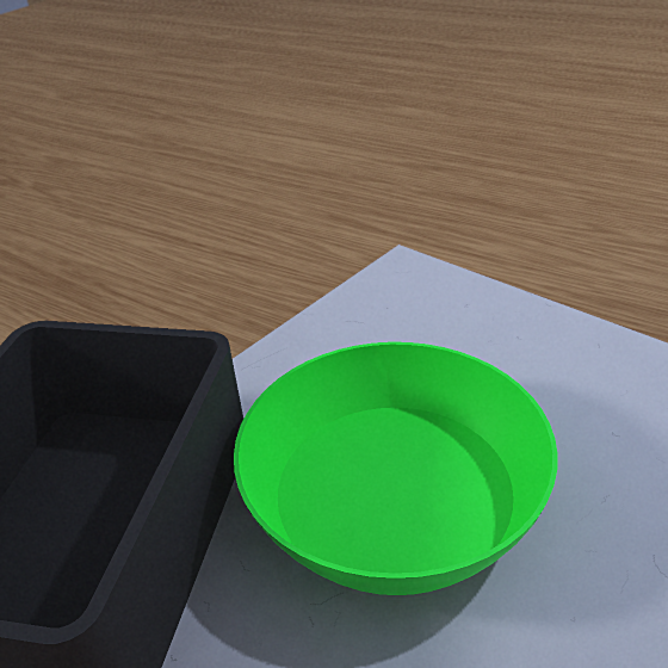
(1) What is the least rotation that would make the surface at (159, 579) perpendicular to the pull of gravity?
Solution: Roughly 90 degrees
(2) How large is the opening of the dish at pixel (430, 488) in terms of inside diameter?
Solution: Roughly 4.1 inches
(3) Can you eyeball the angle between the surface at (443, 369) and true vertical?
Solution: Roughly 21 degrees
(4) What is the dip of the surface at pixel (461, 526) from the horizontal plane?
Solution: Roughly 0 degrees
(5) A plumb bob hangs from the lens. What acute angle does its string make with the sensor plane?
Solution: Roughly 37 degrees
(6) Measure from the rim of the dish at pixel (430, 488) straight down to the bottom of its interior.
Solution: Roughly 0.9 inches
